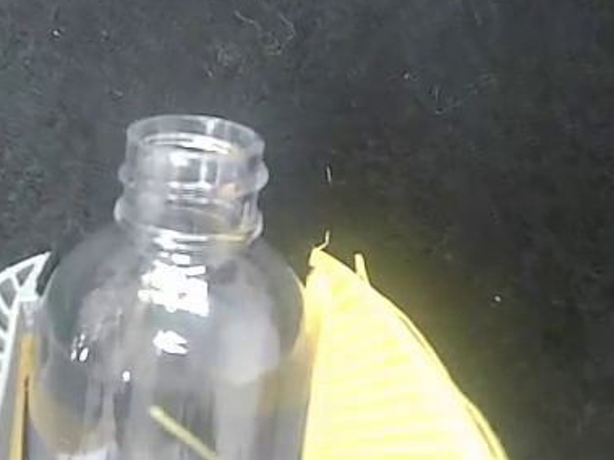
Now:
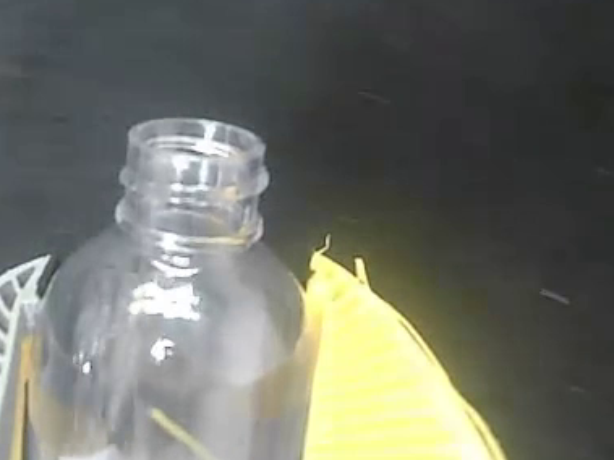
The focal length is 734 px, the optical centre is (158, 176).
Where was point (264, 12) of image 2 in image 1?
out of view
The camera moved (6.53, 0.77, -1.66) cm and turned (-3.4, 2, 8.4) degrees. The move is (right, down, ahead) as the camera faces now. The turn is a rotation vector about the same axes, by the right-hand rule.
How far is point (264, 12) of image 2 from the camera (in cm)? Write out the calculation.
Match in image 1: out of view, so can't triangulate
Depth ≈ 16.0 cm
